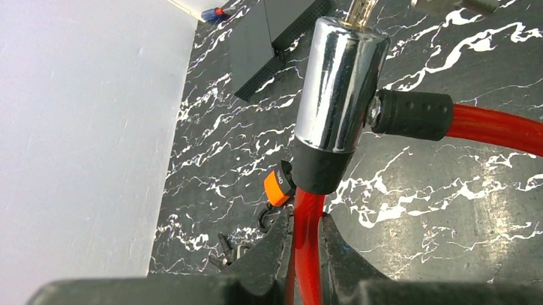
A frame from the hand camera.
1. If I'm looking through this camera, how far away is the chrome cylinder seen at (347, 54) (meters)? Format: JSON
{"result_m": 0.096}
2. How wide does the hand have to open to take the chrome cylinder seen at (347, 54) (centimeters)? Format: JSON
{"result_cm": 2.3}
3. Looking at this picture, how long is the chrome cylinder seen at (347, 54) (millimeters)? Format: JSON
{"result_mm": 39}
